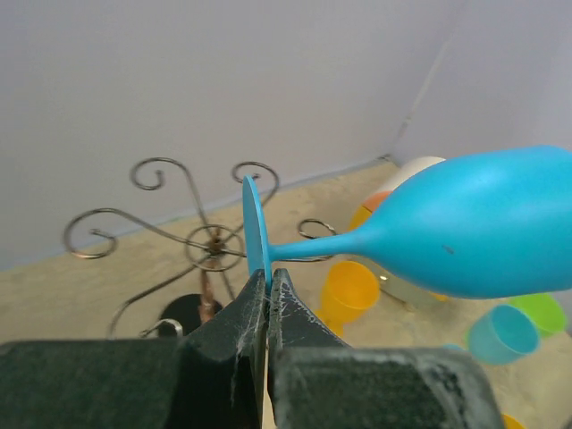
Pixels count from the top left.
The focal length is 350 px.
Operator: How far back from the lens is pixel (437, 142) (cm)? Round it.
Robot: 96 cm
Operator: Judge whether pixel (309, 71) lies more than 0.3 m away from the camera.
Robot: Yes
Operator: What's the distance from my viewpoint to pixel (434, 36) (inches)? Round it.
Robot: 33 in
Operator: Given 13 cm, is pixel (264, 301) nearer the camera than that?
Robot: Yes
